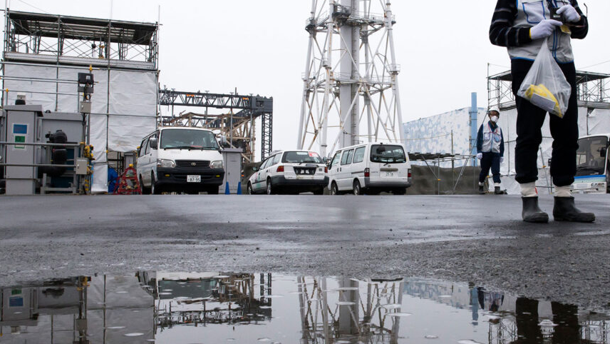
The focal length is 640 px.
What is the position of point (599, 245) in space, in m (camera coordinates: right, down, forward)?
(1.63, 0.40, 3.48)

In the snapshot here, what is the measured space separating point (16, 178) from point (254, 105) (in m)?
37.8

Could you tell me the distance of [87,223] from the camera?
19.5 feet

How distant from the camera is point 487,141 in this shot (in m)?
14.3

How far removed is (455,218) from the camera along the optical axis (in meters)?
6.11

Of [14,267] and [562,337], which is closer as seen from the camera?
[562,337]

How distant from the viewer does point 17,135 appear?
17181 mm

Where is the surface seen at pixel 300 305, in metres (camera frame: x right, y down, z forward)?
(-0.01, 0.43, 2.07)

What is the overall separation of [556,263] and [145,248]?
2406 mm

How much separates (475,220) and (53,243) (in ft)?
11.6

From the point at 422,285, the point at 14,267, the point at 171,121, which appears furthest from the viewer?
the point at 171,121

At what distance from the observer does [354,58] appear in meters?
34.9

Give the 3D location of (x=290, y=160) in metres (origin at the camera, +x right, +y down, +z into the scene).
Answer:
(-0.48, -0.40, 21.41)

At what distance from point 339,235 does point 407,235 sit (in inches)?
19.1

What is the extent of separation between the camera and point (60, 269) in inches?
121

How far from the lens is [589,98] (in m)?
52.1

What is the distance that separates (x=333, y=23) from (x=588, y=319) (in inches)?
1277

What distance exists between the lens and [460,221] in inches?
223

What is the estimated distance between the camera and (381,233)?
474cm

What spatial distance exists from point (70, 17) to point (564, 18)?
34241 millimetres

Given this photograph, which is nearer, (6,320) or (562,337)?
(562,337)

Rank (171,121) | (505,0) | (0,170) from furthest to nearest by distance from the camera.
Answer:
(171,121)
(0,170)
(505,0)

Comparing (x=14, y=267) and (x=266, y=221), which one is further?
(x=266, y=221)
